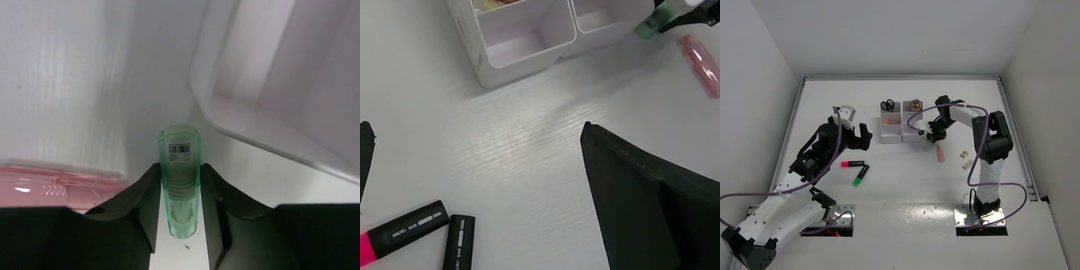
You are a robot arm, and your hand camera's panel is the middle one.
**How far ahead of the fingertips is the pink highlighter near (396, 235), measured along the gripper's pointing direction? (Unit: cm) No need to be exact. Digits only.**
3

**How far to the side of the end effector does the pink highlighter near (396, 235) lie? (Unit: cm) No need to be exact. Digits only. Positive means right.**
-8

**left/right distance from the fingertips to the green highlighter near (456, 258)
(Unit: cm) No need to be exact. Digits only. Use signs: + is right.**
-3

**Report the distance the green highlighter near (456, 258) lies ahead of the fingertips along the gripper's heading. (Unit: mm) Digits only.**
12

